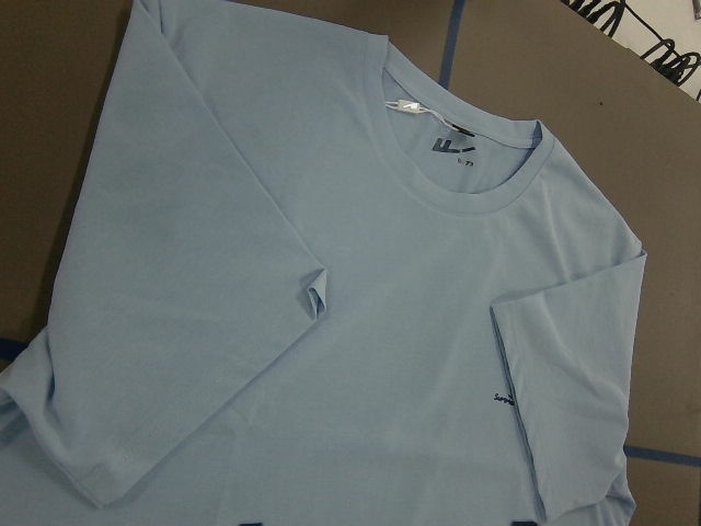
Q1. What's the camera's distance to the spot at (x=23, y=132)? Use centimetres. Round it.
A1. Somewhere near 26 cm.

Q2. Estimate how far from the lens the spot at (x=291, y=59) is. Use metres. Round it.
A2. Around 0.34 m.

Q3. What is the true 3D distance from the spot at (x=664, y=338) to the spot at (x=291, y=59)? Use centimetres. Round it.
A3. They're about 45 cm apart.

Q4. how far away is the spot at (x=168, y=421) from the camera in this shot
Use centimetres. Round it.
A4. About 28 cm from the camera.

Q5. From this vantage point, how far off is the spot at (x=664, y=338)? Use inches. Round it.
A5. The spot at (x=664, y=338) sits about 20 in away.

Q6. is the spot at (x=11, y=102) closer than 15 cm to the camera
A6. no

